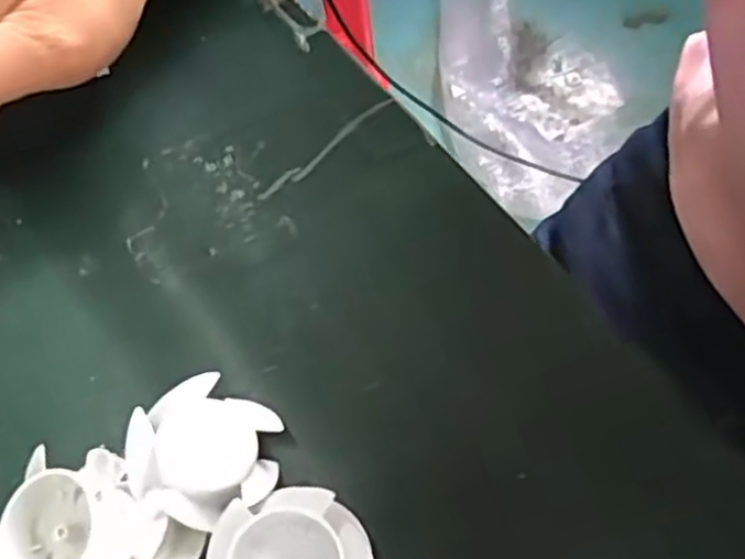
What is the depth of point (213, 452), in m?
0.206
